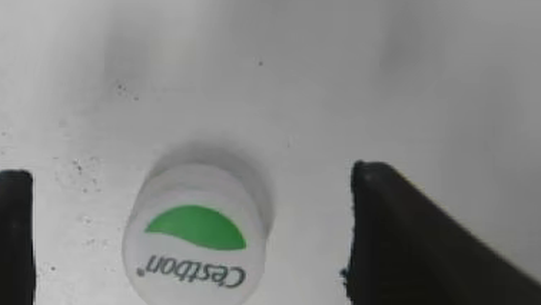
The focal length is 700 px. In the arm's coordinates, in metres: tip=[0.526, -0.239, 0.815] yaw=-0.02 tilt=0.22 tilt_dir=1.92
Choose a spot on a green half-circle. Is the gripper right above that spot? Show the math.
Green half-circle: at (206, 229)
Going straight down, the gripper lands at: (202, 156)
Gap right in the image ≈ 0.001 m
Gap up in the image ≈ -0.012 m
Image right, in the arm's axes = (cos(yaw), sin(yaw)) = (cos(-0.02), sin(-0.02)) = (1.000, -0.020)
Image up, in the arm's axes = (-sin(yaw), cos(yaw)) = (0.020, 1.000)
Move = gap right · image right + gap up · image up = 0.001 · (1.000, -0.020) + (-0.012) · (0.020, 1.000) = (0.001, -0.012) m
New position = tip + move = (0.526, -0.239) + (0.001, -0.012) = (0.527, -0.251) m
Length of the move = √(0.001² + (-0.012)²) = 0.012 m
Lined up (within 0.02 m)? 0.012 < 0.02, so yes
